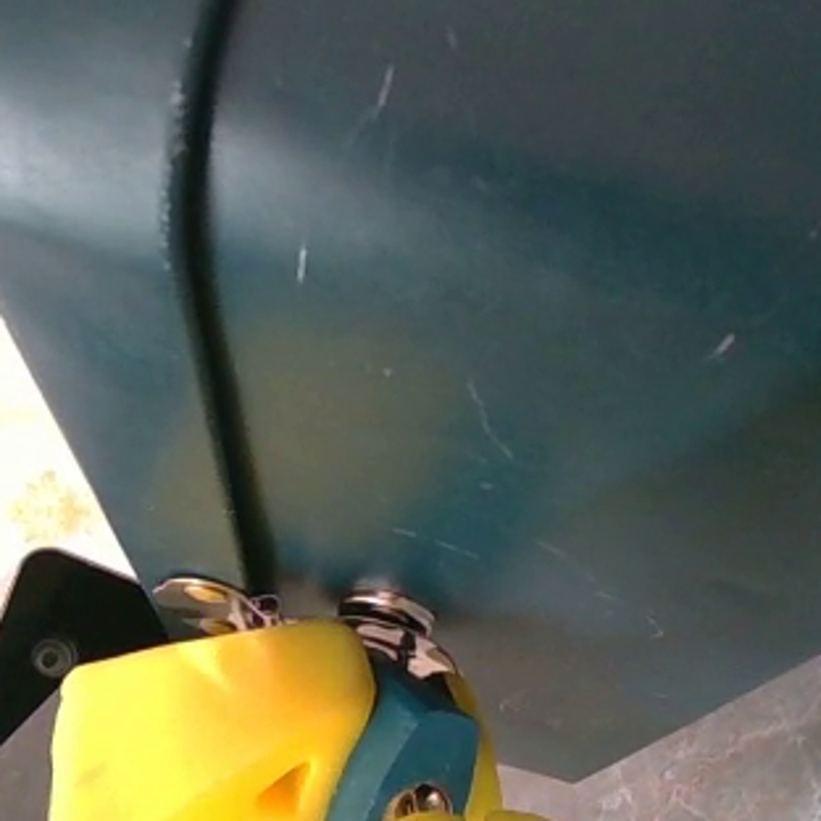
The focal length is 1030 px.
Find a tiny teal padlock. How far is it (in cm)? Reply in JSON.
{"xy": [414, 743], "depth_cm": 10.7}
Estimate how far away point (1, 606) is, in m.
0.18
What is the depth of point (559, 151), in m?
0.07
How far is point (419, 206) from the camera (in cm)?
7.0
